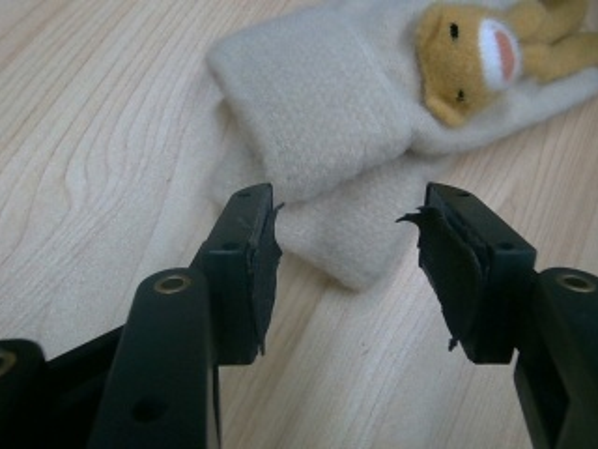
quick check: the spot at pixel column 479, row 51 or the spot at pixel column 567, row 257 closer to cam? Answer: spot at pixel column 479, row 51
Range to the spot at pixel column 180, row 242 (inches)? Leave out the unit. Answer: 6.1
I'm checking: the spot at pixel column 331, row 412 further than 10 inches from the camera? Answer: no
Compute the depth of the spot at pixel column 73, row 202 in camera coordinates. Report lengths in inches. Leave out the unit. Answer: 6.2
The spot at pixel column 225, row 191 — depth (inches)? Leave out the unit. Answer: 6.3
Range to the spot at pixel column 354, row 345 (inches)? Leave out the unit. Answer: 6.0
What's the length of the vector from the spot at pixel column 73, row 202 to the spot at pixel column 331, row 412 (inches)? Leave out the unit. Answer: 4.8
